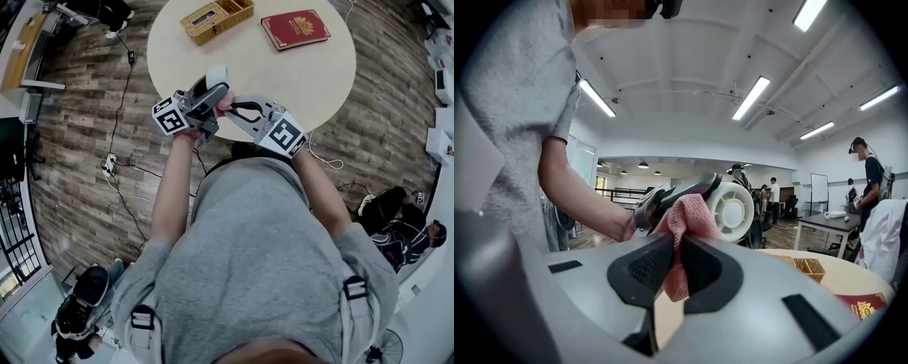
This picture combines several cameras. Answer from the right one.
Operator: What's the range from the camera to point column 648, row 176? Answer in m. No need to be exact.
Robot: 4.91 m
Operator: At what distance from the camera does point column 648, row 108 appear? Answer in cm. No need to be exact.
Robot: 313 cm
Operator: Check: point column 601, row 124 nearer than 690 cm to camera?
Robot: yes
